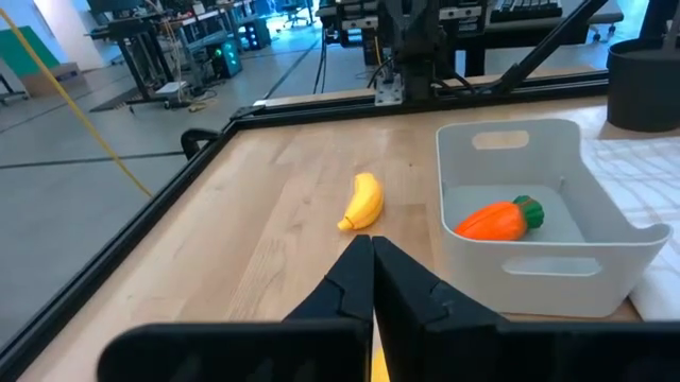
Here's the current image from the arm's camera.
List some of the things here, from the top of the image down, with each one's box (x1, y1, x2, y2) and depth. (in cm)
1. black computer tower: [243, 18, 271, 50]; 514.8 cm
2. black pot: [607, 39, 680, 133]; 41.9 cm
3. black computer tower: [206, 39, 242, 79]; 415.9 cm
4. cardboard box: [20, 63, 85, 97]; 495.0 cm
5. gray plastic basket: [437, 119, 672, 317]; 24.1 cm
6. white cloth: [581, 138, 680, 320]; 34.6 cm
7. yellow object: [338, 173, 384, 230]; 37.0 cm
8. orange toy carrot: [455, 195, 544, 241]; 30.2 cm

